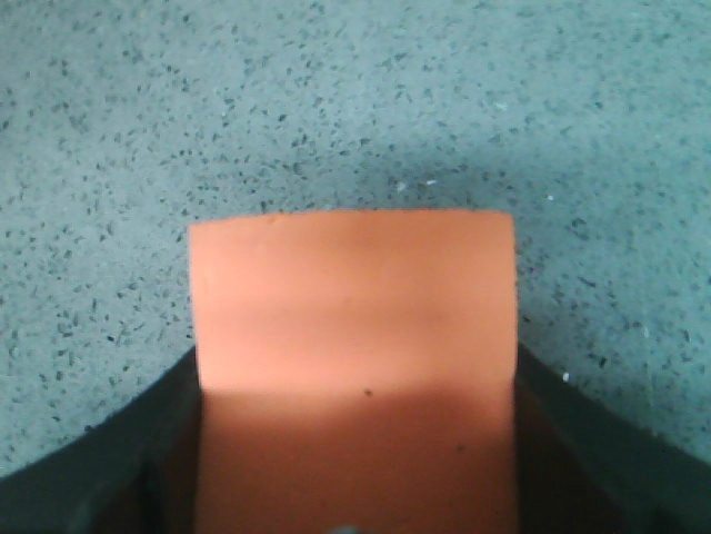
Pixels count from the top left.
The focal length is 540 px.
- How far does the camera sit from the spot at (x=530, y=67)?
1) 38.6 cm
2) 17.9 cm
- 2) 17.9 cm
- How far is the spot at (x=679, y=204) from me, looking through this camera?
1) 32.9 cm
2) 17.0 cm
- 2) 17.0 cm
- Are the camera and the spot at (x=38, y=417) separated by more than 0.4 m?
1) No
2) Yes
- 1) No
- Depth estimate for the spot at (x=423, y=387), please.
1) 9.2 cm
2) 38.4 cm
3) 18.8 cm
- 1) 9.2 cm
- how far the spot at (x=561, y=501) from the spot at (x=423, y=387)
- 2.6 cm
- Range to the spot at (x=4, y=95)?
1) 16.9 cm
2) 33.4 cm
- 1) 16.9 cm
